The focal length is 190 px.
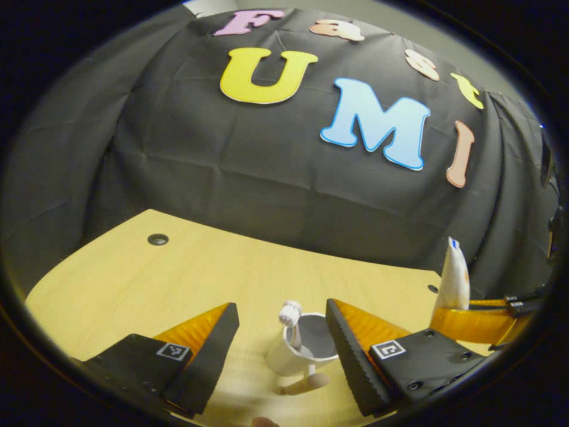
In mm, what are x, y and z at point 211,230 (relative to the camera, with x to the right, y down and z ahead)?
(-240, 65, 586)

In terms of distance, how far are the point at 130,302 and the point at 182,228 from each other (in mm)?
359

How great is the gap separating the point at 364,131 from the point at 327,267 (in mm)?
525

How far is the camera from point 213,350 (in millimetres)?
76

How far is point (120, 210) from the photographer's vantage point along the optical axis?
63.9 cm

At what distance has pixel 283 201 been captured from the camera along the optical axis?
62.6 cm

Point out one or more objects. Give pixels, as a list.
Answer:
- cup (301, 353)
- toothbrush (290, 316)

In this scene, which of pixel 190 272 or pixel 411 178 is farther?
pixel 411 178

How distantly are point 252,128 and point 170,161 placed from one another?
33.1cm

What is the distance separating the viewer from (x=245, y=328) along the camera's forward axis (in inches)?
10.41

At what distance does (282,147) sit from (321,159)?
134 mm

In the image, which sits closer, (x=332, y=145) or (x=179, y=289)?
(x=179, y=289)

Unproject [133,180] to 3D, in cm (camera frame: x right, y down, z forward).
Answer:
(-64.1, -16.5, 60.6)

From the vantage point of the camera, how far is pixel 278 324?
0.972 feet

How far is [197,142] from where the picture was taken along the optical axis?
571 millimetres

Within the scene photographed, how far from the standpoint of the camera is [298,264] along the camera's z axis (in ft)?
1.678

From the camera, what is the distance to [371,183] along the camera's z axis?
60.4 cm
